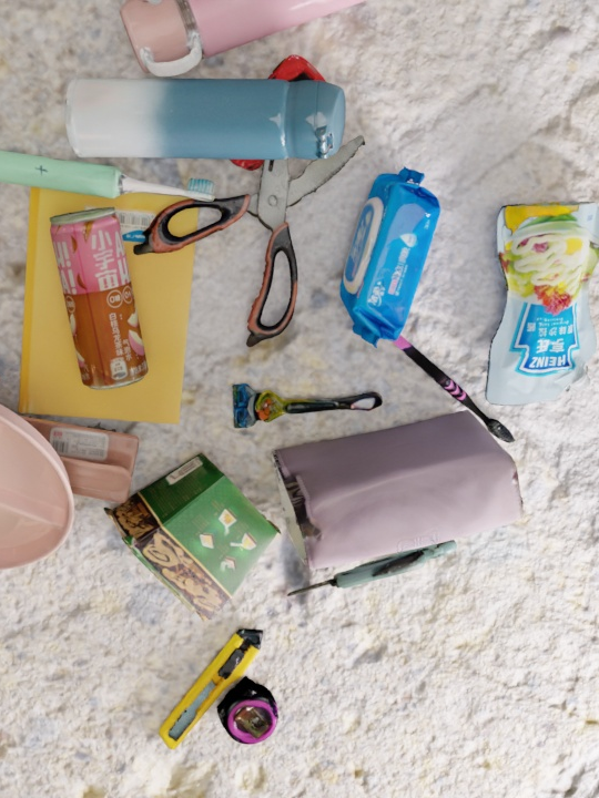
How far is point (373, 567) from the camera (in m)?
0.93
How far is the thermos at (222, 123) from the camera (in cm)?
81.9
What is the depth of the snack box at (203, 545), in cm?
91.7
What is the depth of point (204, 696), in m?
1.00
